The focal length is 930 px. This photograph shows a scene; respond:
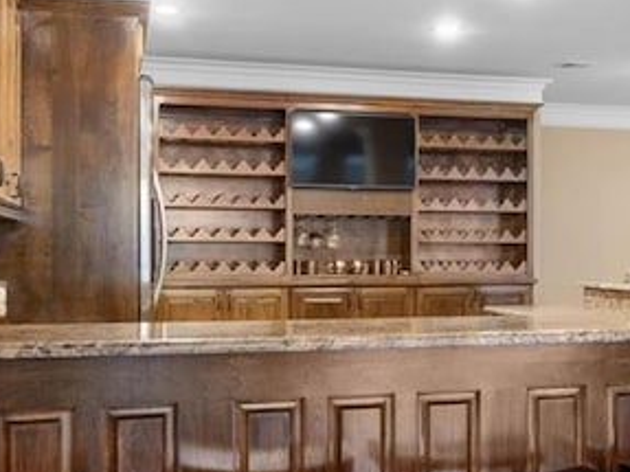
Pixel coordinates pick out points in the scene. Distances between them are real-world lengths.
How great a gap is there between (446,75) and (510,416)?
4.85m

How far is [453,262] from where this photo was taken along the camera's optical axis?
7201 mm

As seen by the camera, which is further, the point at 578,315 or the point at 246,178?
the point at 246,178

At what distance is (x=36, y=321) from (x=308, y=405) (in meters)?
1.83

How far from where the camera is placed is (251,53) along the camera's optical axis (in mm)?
6144

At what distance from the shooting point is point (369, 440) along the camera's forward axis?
2237mm

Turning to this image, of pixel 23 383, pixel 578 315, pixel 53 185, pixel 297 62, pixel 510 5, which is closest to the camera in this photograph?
pixel 23 383

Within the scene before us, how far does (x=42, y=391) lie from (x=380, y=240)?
5155 mm

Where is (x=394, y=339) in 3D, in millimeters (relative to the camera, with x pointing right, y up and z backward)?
(178, -231, -2069)

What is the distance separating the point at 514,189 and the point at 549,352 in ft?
16.5

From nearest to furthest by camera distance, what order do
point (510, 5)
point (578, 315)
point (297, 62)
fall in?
point (578, 315) → point (510, 5) → point (297, 62)

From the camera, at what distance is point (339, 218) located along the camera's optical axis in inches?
277

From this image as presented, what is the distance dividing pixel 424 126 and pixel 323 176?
0.98 metres

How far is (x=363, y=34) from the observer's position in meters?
5.58

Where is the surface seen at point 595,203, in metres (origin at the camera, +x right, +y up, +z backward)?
(2.54, 0.30, -8.25)

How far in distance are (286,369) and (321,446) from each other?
0.20 meters

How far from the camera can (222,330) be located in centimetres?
222

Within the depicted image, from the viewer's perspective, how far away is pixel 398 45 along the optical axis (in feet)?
19.2

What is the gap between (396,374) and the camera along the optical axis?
88.7 inches

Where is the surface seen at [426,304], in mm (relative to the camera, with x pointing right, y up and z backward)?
(823, -499, -6751)

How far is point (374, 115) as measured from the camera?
22.3 feet

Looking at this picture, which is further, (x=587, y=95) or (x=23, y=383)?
(x=587, y=95)

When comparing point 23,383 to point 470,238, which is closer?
point 23,383
